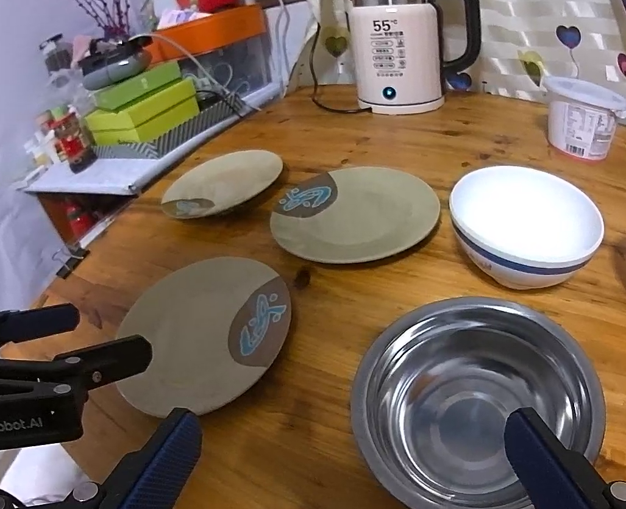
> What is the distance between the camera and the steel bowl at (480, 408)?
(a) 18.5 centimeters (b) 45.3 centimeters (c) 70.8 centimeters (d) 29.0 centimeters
a
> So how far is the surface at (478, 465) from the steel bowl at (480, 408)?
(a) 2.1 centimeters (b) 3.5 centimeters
b
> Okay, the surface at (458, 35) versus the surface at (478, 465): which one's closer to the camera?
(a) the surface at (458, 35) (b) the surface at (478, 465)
b
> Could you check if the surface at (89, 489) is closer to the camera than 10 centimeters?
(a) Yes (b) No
a
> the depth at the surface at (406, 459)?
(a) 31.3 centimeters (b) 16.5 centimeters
b
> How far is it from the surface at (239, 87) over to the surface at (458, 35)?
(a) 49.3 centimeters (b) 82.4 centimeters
a
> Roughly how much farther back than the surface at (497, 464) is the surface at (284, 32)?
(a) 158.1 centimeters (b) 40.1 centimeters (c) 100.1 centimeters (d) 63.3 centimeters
d
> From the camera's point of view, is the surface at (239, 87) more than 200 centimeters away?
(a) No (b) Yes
a
